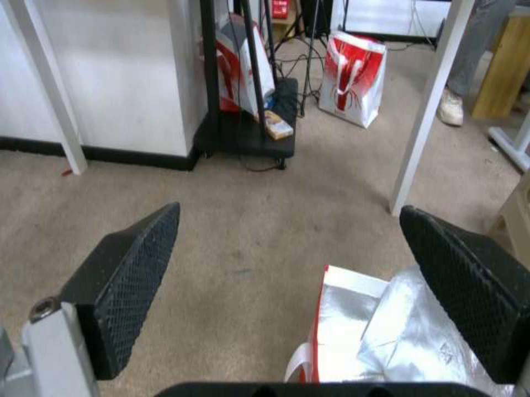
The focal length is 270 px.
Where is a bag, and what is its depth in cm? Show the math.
Pixel: (356, 59)
Edges: (323, 75), (382, 84)
Apparent size = √((382 - 323)² + (84 - 75)²) = 60 px
Actual size ≈ 30.2 cm
Distance from the camera = focal length · actual size / apparent size = 270 · 30.2 / 60 = 135.9 cm
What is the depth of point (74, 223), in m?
0.88
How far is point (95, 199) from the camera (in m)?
0.96
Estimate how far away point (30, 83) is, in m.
1.00
